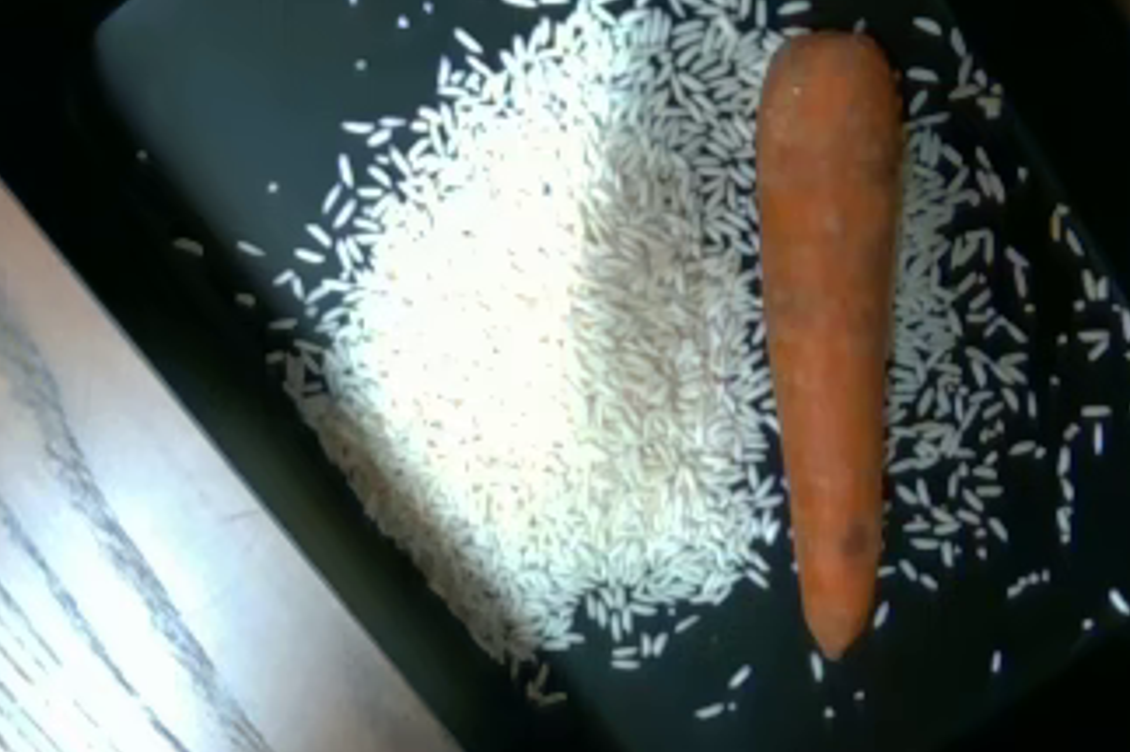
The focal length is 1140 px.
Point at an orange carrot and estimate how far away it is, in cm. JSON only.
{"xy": [834, 141], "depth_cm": 21.8}
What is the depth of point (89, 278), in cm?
21.6
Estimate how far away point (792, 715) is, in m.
0.28
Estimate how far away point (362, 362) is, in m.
0.25
